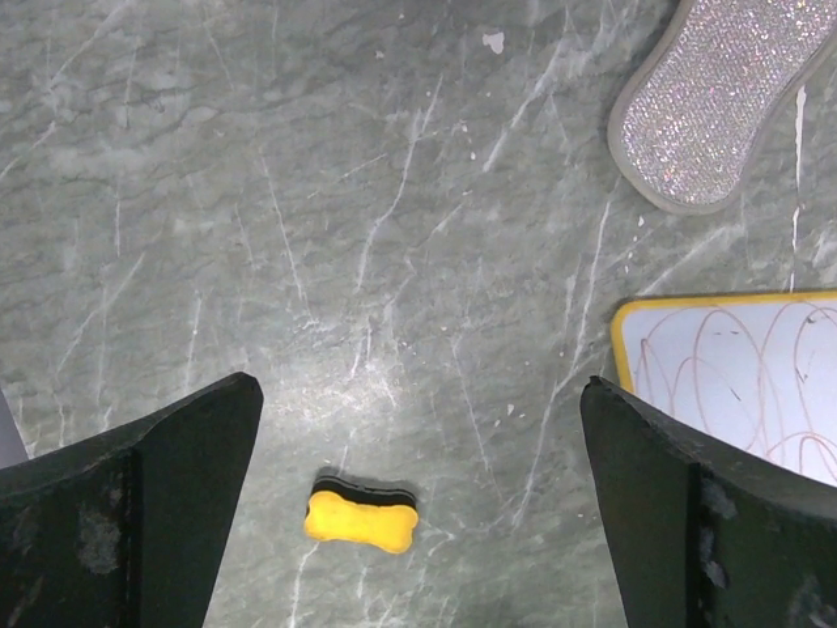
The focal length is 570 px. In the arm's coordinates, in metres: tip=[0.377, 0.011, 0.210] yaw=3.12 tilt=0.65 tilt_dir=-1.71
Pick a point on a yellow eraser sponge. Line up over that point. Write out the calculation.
Yellow eraser sponge: pixel (355, 513)
Spot straight below the gripper: (402, 267)
Error right in the image ≈ -0.033 m
Error up in the image ≈ -0.160 m
Image right, in the arm's axes = (cos(yaw), sin(yaw)) = (cos(3.12), sin(3.12)) = (-1.000, 0.022)
Image up, in the arm's axes = (-sin(yaw), cos(yaw)) = (-0.022, -1.000)
Move = error right · image right + error up · image up = -0.033 · (-1.000, 0.022) + (-0.160) · (-0.022, -1.000) = (0.037, 0.159) m
New position = tip + move = (0.377, 0.011) + (0.037, 0.159) = (0.414, 0.170) m
Distance to move = √(0.037² + 0.159²) = 0.163 m
Lined up before moving (within 0.02 m)? 0.163 ≥ 0.02, so no
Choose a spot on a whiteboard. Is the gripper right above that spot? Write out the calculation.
Whiteboard: pixel (832, 380)
Spot straight below the gripper: (402, 267)
Error right in the image ≈ 0.295 m
Error up in the image ≈ -0.078 m
Image right, in the arm's axes = (cos(yaw), sin(yaw)) = (cos(3.12), sin(3.12)) = (-1.000, 0.022)
Image up, in the arm's axes = (-sin(yaw), cos(yaw)) = (-0.022, -1.000)
Move = error right · image right + error up · image up = 0.295 · (-1.000, 0.022) + (-0.078) · (-0.022, -1.000) = (-0.293, 0.084) m
New position = tip + move = (0.377, 0.011) + (-0.293, 0.084) = (0.084, 0.095) m
Distance to move = √((-0.293)² + 0.084²) = 0.305 m
Lined up (within 0.02 m)? 0.305 ≥ 0.02, so no
